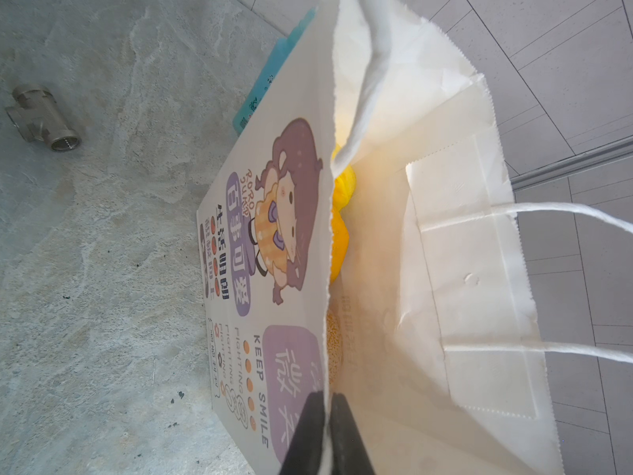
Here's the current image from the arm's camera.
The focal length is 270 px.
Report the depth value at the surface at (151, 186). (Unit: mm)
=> around 293 millimeters
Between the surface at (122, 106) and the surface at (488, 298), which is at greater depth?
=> the surface at (122, 106)
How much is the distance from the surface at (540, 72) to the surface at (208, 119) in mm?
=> around 603 millimeters
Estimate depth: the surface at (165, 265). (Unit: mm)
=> around 286 millimeters
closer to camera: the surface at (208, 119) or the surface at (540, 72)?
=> the surface at (208, 119)
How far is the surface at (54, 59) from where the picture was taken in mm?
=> around 269 millimeters
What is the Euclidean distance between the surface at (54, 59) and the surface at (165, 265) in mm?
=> around 209 millimeters
